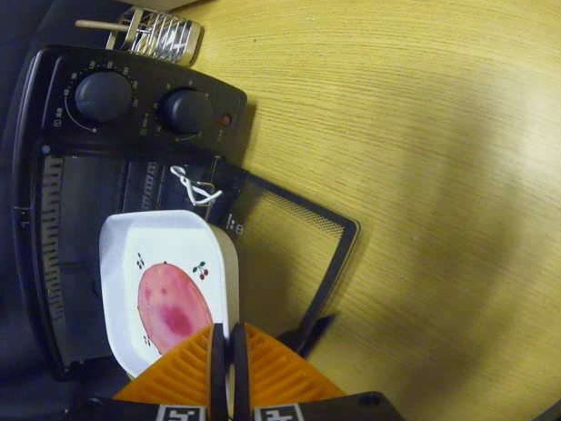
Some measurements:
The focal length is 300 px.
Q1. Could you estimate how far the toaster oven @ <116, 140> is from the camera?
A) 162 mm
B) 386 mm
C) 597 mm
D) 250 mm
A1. A) 162 mm

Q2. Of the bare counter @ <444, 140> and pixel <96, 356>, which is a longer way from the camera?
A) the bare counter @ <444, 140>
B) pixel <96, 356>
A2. B) pixel <96, 356>

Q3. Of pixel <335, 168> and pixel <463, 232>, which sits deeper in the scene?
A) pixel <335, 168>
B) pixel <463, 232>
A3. A) pixel <335, 168>

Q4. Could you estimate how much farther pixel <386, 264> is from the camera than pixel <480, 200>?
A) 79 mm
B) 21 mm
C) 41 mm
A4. C) 41 mm

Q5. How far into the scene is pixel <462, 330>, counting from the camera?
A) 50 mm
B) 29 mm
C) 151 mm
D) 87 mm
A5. C) 151 mm

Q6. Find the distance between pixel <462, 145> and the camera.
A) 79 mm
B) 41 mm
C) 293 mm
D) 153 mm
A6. D) 153 mm

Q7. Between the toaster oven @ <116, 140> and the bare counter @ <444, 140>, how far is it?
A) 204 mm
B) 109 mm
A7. A) 204 mm

